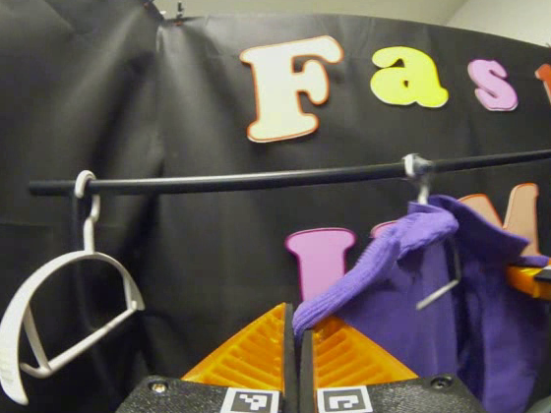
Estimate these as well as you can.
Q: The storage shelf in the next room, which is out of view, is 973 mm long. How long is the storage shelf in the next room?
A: 973 mm
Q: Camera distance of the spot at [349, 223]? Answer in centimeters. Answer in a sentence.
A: From the viewpoint of this photo, the spot at [349, 223] is 68.9cm away.
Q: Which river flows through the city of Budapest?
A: The Danube
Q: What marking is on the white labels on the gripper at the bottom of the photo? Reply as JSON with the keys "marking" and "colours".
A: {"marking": "square blocky code", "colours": ["black", "white"]}
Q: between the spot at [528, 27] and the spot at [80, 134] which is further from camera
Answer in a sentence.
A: Between the spot at [528, 27] and the spot at [80, 134], the greater distance from the camera belongs to the spot at [528, 27].
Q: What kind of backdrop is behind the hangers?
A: There is a black sheet-like backdrop with colourful letters on it.
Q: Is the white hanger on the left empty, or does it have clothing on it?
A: Empty
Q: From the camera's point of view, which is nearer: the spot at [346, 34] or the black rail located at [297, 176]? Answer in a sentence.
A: The spot at [346, 34] and the black rail located at [297, 176] differ in depth, and the closer of them is the black rail located at [297, 176].
